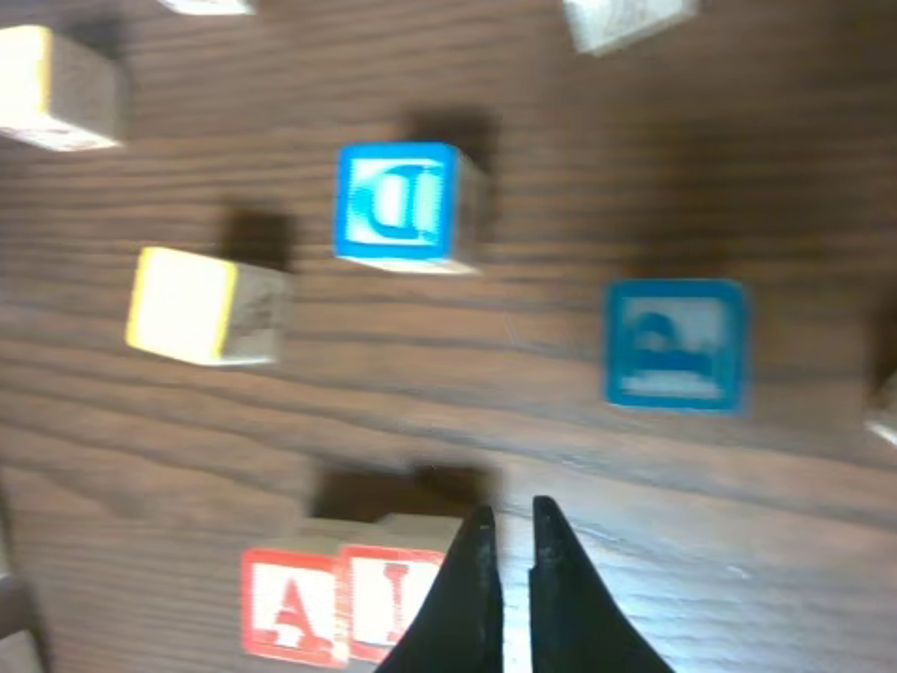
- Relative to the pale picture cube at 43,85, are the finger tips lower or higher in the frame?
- Lower
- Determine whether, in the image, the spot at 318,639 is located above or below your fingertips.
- Below
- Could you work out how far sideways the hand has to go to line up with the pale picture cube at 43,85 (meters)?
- Left: 0.14 meters
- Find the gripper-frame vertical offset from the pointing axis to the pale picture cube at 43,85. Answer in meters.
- Up: 0.06 meters
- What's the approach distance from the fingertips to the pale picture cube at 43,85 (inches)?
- ~5 inches
